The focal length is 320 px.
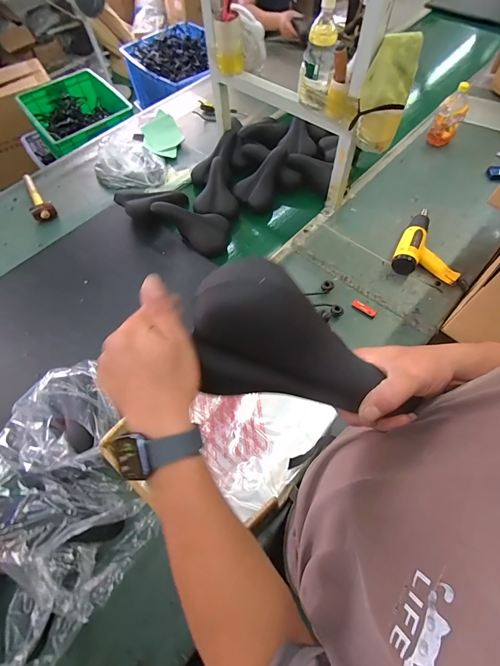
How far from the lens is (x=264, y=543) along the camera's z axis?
27.33 inches

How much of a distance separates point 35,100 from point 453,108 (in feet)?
6.573

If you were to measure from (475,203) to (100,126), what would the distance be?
170.0 centimetres

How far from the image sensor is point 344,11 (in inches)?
74.48

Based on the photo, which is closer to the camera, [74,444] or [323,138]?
[74,444]

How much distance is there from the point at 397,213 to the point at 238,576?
1.237m

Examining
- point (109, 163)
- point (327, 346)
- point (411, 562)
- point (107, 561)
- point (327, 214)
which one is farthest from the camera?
point (109, 163)

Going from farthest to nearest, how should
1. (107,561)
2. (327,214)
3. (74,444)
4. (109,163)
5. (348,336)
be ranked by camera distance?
(109,163) > (327,214) > (348,336) > (74,444) > (107,561)

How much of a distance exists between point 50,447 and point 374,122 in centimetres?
112.2

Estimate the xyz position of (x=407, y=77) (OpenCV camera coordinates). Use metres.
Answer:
(0.376, -0.609, 0.773)

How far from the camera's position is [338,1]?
188.7cm

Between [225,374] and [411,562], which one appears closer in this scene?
[411,562]

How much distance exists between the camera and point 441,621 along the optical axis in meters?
0.173

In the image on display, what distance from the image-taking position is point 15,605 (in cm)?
58.2

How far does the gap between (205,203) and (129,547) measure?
39.86 inches

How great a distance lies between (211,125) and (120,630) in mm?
1794

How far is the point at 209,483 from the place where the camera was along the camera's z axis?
0.964 feet

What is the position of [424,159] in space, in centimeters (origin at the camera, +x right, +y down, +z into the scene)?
(69.0, -68.6, 128.1)

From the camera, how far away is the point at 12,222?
1.183 metres

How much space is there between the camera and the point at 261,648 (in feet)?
0.808

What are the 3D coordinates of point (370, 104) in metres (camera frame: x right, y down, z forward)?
(0.299, -0.566, 0.803)

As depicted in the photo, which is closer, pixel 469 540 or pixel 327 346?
pixel 469 540

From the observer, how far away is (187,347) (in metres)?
0.292
